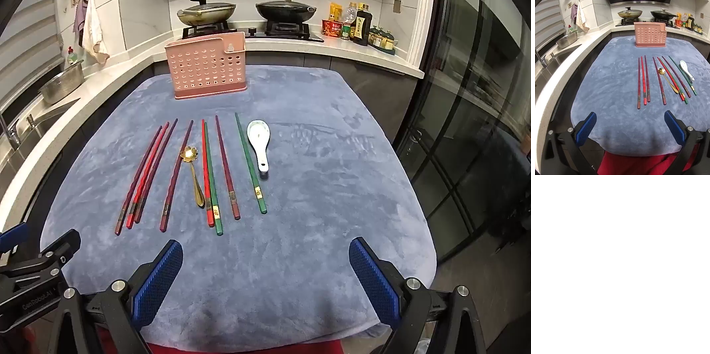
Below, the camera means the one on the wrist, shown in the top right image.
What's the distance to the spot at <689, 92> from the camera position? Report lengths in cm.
Approx. 21.0cm
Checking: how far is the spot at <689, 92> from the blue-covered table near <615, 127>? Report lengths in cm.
Approx. 25.5cm
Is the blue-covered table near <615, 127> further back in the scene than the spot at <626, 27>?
No
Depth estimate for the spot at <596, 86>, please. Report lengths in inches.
Approx. 11.8in
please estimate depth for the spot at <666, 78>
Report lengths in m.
Approx. 0.269m
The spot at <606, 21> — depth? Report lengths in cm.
Approx. 84.6cm
